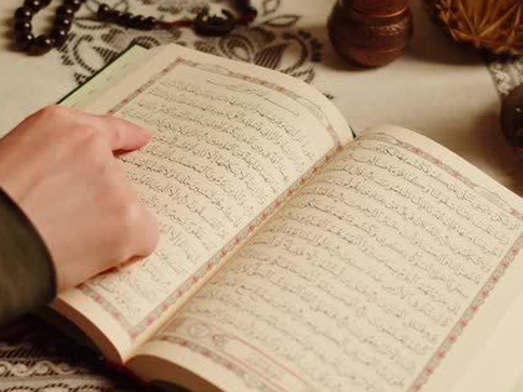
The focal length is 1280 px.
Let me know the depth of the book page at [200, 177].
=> 62.6 centimetres
